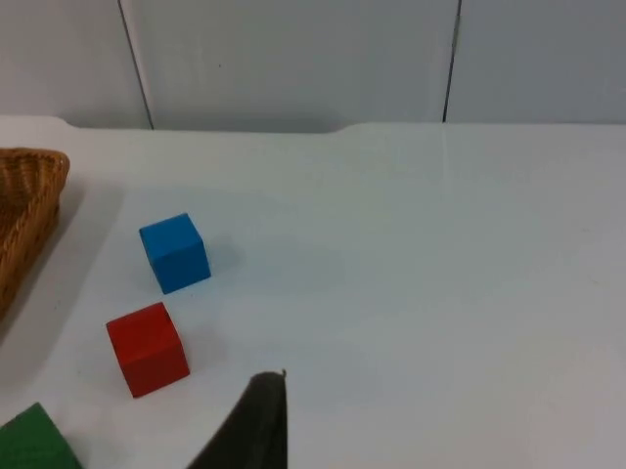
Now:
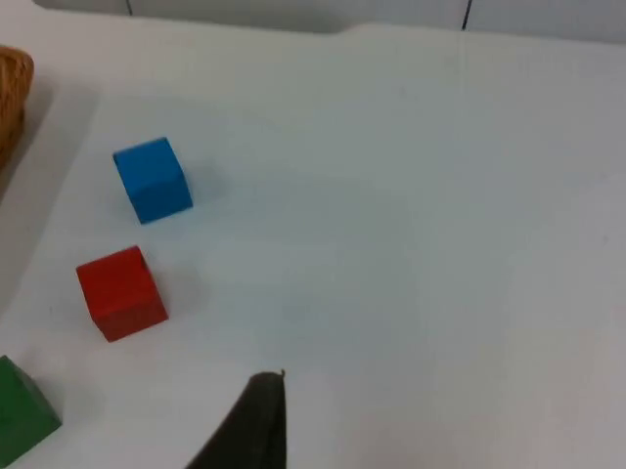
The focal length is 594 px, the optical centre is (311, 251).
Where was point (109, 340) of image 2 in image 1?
[134, 396]
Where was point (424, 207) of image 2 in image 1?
[425, 264]
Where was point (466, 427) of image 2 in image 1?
[486, 456]
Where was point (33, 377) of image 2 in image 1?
[61, 433]
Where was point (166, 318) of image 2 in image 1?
[188, 373]
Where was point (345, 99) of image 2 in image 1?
[346, 181]
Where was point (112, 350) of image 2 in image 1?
[138, 404]
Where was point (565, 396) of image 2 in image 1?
[580, 422]
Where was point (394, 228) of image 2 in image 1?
[399, 283]
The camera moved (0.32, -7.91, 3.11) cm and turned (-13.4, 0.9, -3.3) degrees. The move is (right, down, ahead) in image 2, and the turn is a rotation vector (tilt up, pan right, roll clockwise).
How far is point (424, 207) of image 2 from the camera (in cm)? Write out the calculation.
Match in image 1: (425, 264)
Lens distortion: small
With the camera's turn undone = (425, 264) rotated by (13.4, -0.9, 3.3) degrees = (421, 130)
Parallax in y = 130 - 207 = -77 px
Pixels from centre = 130 - 251 = -121 px
Depth = (focal length × move down - pixels from centre × move ahead) / parallax = (594 × (-7.91) - (-121) × 3.11) / (-77) = (-4698.54 - (-376.31)) / (-77) = -4322.23 / (-77) = 56.1 cm
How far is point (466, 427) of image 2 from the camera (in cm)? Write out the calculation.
Match in image 1: (486, 456)
Lens distortion: small
With the camera's turn undone = (486, 456) rotated by (13.4, -0.9, 3.3) degrees = (460, 318)
Parallax in y = 318 - 427 = -109 px
Pixels from centre = 318 - 251 = 67 px
Depth = (focal length × move down - pixels from centre × move ahead) / parallax = (594 × (-7.91) - 67 × 3.11) / (-109) = (-4698.54 - 208.37) / (-109) = -4906.91 / (-109) = 45.0 cm
